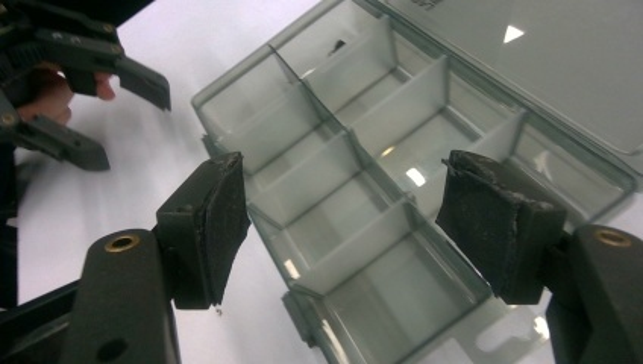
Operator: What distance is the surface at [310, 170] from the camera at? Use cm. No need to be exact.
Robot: 17 cm
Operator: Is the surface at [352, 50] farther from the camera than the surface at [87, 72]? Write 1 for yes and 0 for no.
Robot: 0
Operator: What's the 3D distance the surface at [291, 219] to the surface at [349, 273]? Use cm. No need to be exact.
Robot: 5 cm
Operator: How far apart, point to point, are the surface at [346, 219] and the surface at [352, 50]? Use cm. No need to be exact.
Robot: 10 cm
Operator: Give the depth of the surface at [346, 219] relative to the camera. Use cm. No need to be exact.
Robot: 19 cm
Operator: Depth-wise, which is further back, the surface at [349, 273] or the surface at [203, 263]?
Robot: the surface at [349, 273]
